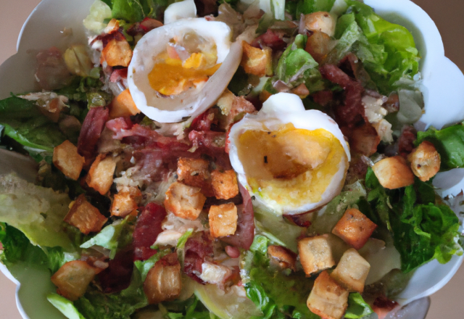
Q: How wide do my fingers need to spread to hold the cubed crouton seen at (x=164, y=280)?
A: 1.3 cm or so.
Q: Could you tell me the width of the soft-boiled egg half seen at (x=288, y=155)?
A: Close to 4.2 cm.
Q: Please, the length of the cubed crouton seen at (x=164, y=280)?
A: About 2.1 cm.
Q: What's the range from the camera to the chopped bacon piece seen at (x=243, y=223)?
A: Approximately 16.1 cm.
